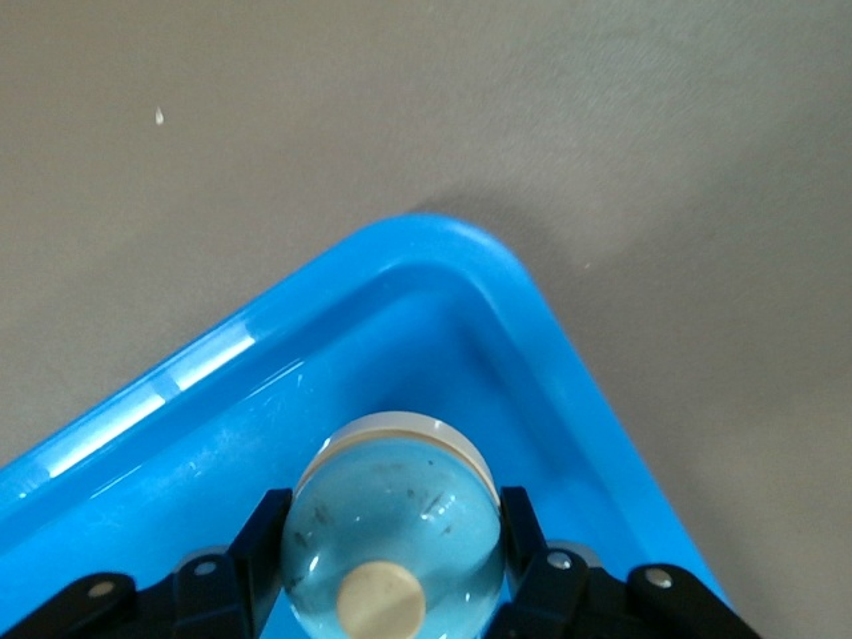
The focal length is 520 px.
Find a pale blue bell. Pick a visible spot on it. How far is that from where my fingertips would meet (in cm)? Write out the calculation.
Where the fingertips would meet: pixel (395, 509), depth: about 16.4 cm
Pale blue bell: pixel (393, 521), depth: about 11.9 cm
Ahead = object depth - fingertip depth = 11.9 - 16.4 = -4.5 cm
Right of the fingertips: about 0.3 cm
Down from the fingertips: about -1.4 cm
Distance = sqrt(ahead^2 + right^2 + down^2) = sqrt((-4.5)^2 + 0.3^2 + (-1.4)^2) = 4.7 cm
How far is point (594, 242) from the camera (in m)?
0.174
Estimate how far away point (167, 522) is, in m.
0.190
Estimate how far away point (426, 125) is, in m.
0.171
